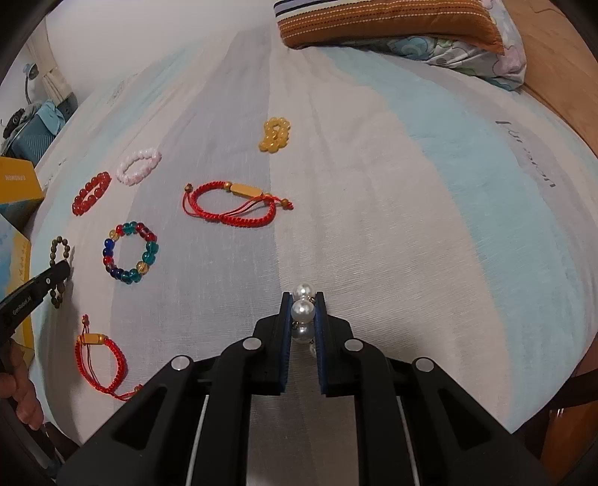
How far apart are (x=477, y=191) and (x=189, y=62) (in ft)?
2.950

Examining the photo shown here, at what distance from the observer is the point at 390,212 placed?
0.158 m

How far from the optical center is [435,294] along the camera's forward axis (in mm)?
126

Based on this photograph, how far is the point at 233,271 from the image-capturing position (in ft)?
0.479

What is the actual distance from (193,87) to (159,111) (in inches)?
4.41

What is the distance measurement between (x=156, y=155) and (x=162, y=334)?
205 millimetres

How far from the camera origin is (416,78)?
321 mm

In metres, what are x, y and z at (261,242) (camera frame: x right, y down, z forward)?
(-0.030, -0.001, 0.155)

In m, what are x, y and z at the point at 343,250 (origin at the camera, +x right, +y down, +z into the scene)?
(0.024, 0.004, 0.147)

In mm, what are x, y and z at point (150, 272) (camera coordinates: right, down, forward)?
(-120, 23, 149)

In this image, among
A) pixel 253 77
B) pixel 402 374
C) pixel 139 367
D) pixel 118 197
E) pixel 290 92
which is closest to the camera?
pixel 402 374

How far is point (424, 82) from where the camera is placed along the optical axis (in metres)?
0.310

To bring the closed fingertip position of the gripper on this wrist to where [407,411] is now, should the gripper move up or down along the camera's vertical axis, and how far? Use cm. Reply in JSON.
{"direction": "down", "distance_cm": 1.7}

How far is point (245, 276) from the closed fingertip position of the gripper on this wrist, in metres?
0.045

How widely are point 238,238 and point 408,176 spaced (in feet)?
0.475

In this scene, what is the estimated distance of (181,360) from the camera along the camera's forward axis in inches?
2.37

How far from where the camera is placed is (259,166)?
0.194 meters

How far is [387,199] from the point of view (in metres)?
0.164

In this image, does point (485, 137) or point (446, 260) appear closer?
point (446, 260)

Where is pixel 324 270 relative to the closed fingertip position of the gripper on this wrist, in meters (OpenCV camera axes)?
(0.011, -0.020, 0.012)

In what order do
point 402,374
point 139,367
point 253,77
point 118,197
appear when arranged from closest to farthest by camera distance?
point 402,374
point 139,367
point 118,197
point 253,77

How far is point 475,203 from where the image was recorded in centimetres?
15.5

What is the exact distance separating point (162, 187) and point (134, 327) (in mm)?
138

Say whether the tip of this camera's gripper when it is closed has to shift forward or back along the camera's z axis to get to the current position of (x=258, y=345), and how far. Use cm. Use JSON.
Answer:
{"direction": "back", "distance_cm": 5.9}

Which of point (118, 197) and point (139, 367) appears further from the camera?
point (118, 197)

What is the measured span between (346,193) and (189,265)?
0.128 metres

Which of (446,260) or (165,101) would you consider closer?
(446,260)
